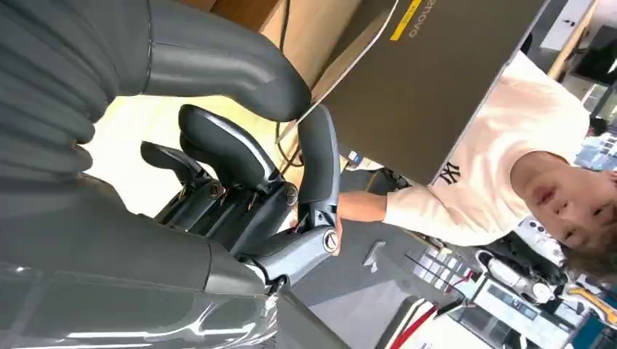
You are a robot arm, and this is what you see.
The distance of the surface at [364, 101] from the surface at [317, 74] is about 0.129 m.
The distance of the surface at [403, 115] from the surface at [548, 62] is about 2.710 m.
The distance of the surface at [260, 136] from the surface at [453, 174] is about 0.559 m.
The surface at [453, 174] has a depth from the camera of 0.797 m.
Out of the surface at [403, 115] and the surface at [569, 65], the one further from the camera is the surface at [569, 65].
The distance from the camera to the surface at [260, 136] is 0.454 m.
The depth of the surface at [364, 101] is 0.379 m.
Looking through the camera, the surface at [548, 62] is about 2.311 m away.
